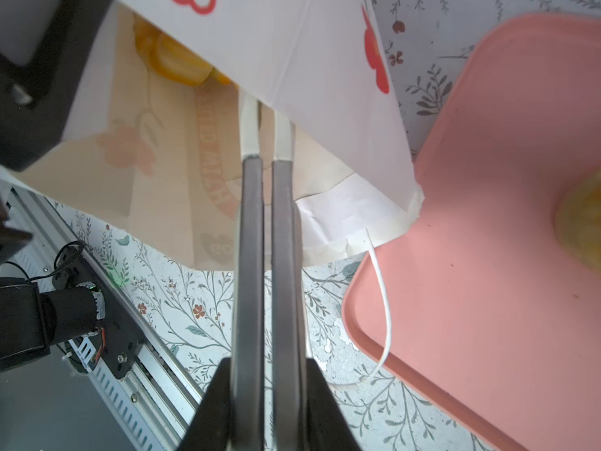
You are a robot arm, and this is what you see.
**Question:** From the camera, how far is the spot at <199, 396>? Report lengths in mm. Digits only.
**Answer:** 306

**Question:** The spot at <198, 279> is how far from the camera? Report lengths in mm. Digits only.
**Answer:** 310

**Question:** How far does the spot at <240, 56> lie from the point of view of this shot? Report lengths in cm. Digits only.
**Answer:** 7.9

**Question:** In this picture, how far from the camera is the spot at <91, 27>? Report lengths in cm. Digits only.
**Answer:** 8.0

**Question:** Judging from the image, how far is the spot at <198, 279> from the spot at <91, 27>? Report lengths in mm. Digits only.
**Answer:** 265

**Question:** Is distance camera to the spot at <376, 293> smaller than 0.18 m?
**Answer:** No

